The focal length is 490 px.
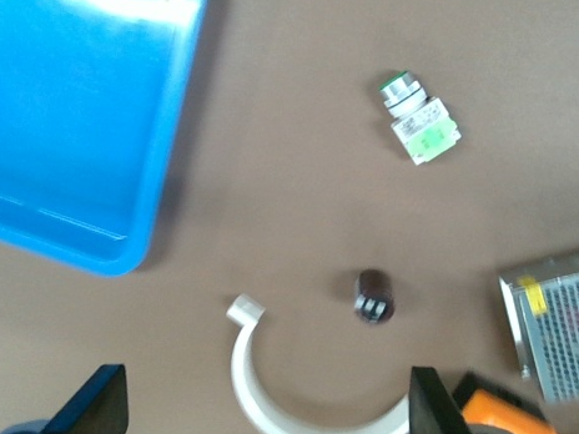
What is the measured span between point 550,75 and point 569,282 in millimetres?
149

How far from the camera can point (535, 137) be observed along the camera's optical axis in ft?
1.158

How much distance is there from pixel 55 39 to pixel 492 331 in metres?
0.425

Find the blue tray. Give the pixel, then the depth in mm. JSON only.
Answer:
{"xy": [20, 95], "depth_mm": 397}

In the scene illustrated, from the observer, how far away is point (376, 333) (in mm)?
413

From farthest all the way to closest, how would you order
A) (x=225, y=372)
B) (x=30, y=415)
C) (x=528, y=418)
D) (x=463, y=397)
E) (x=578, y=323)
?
(x=30, y=415)
(x=225, y=372)
(x=463, y=397)
(x=528, y=418)
(x=578, y=323)

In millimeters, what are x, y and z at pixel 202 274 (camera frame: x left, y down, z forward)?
(75, 50, 419)

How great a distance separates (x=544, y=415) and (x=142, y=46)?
17.73 inches

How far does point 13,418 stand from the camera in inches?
19.29

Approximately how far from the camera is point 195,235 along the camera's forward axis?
0.409 m

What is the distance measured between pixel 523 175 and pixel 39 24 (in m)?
0.393

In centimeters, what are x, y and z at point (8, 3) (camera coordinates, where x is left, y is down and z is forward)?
(22.1, -16.8, 37.8)

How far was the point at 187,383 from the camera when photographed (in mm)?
451

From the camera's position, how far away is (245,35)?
0.360 metres

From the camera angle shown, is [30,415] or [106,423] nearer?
[106,423]

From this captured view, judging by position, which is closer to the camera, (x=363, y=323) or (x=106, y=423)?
(x=106, y=423)

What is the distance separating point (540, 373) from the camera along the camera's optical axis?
1.188 ft

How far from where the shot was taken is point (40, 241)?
1.316 feet
